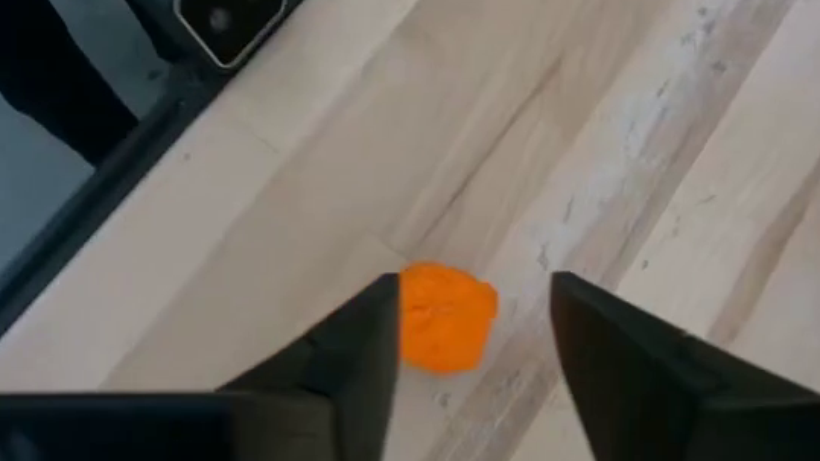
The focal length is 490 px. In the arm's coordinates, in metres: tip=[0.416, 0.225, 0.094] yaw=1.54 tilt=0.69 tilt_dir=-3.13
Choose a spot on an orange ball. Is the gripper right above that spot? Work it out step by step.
Orange ball: at (448, 318)
Going straight down, the gripper lands at: (464, 321)
Error right in the image ≈ -0.005 m
Error up in the image ≈ 0.001 m
Image right, in the arm's axes = (cos(yaw), sin(yaw)) = (cos(1.54), sin(1.54)) = (0.031, 1.000)
Image up, in the arm's axes = (-sin(yaw), cos(yaw)) = (-1.000, 0.031)
Move = error right * image right + error up * image up = -0.005 * (0.031, 1.000) + 0.001 * (-1.000, 0.031) = (-0.001, -0.005) m
Target = tip + move = (0.416, 0.225) + (-0.001, -0.005) = (0.415, 0.220) m
Distance to move = sqrt((-0.001)^2 + (-0.005)^2) = 0.005 m
Lined up (within 0.02 m)? 0.005 < 0.02, so yes
